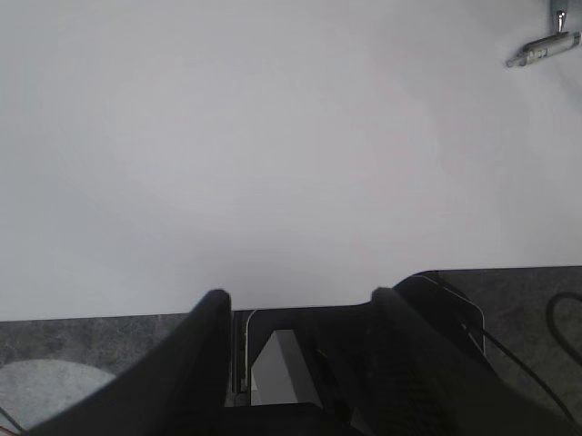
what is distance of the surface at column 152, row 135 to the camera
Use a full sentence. Seen from the camera, the surface at column 152, row 135 lies at a depth of 12.3 inches.
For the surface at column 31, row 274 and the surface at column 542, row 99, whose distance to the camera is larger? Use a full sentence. Of the surface at column 31, row 274 and the surface at column 542, row 99, the one sitting further away is the surface at column 542, row 99.
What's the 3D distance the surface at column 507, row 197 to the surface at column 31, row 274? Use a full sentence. Between the surface at column 507, row 197 and the surface at column 31, row 274, the distance is 13.7 inches.
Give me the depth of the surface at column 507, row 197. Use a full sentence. In camera coordinates, the surface at column 507, row 197 has a depth of 13.7 inches.
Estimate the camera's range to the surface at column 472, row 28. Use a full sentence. By my estimate, the surface at column 472, row 28 is 13.6 inches from the camera.
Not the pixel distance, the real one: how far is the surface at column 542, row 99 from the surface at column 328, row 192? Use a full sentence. In the real scene, the surface at column 542, row 99 and the surface at column 328, row 192 are separated by 7.3 inches, point to point.
